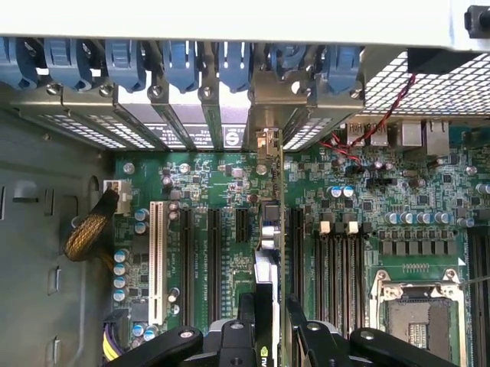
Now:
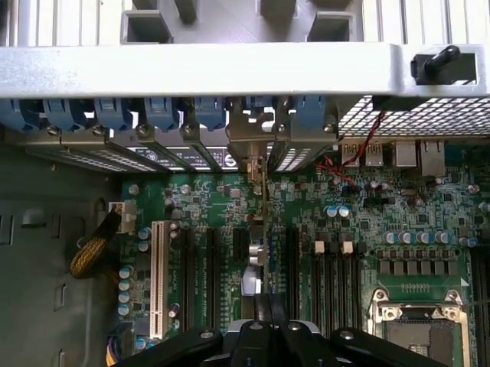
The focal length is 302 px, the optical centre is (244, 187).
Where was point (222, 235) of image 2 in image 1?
[223, 217]
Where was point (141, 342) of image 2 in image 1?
[138, 328]
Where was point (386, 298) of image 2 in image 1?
[387, 278]
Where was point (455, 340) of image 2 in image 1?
[452, 317]
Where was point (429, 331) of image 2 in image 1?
[429, 309]
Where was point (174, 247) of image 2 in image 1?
[172, 229]
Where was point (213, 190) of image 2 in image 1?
[214, 170]
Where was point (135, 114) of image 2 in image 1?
[149, 73]
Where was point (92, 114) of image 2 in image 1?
[99, 72]
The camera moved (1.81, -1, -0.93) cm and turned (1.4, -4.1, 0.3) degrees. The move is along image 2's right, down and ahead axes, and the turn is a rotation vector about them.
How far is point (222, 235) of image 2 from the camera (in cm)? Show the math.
In image 1: (223, 217)
Lens distortion: small
Corrected for the turn = (223, 217) rotated by (-1.4, 4.1, -0.3) degrees = (245, 224)
Shift in x = 245 - 222 = 23 px
Pixels from centre = 245 - 244 = 1 px
Depth = (focal length * move right - pixels from centre * move ahead) / shift = (302 * 1.81 - 1 * (-0.93)) / 23 = (546.62 - (-0.93)) / 23 = 547.55 / 23 = 23.8 cm
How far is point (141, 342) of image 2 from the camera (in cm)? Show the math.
In image 1: (138, 328)
Lens distortion: small
Corrected for the turn = (138, 328) rotated by (-1.4, 4.1, -0.3) degrees = (161, 334)
Shift in x = 161 - 141 = 20 px
Pixels from centre = 161 - 244 = -83 px
Depth = (focal length * move right - pixels from centre * move ahead) / shift = (302 * 1.81 - (-83) * (-0.93)) / 20 = (546.62 - 77.19) / 20 = 469.43 / 20 = 23.5 cm
